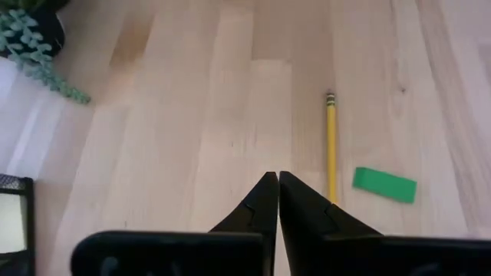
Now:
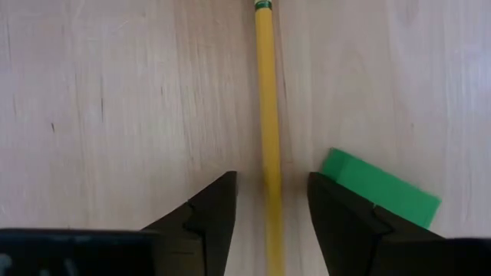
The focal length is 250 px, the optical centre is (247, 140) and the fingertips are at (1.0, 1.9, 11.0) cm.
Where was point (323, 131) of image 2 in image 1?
[354, 160]
